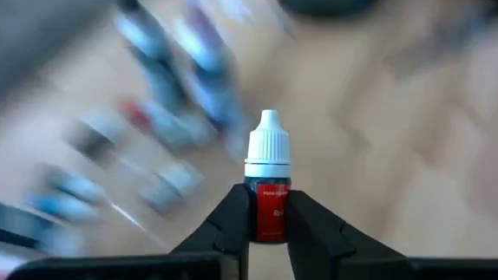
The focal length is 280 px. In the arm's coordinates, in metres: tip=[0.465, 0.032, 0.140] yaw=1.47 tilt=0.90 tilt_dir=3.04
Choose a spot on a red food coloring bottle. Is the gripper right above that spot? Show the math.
Red food coloring bottle: pixel (267, 186)
Where the gripper would land: (270, 198)
Gap right in the picture ~ -0.003 m
Gap up in the picture ~ -0.002 m
Picture right, in the arm's axes = (cos(yaw), sin(yaw)) = (cos(1.47), sin(1.47)) = (0.101, 0.995)
Picture up, in the arm's axes = (-sin(yaw), cos(yaw)) = (-0.995, 0.101)
Move = gap right * picture right + gap up * picture up = -0.003 * (0.101, 0.995) + (-0.002) * (-0.995, 0.101) = (0.002, -0.003) m
Target = tip + move = (0.465, 0.032) + (0.002, -0.003) = (0.467, 0.029) m
Distance to move = sqrt(0.002**2 + (-0.003)**2) = 0.004 m
Lined up (within 0.02 m)? 0.004 < 0.02, so yes
